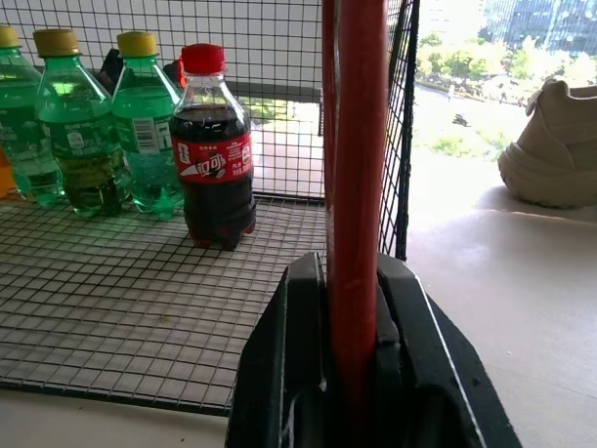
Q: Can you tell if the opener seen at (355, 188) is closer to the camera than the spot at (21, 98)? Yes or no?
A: yes
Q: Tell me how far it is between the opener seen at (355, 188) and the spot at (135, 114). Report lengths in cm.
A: about 31.0 cm
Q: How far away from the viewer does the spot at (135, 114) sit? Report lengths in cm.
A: about 31.8 cm
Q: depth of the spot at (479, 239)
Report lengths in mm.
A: about 355 mm
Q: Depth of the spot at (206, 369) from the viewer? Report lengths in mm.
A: about 220 mm
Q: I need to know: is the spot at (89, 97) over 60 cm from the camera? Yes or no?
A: no
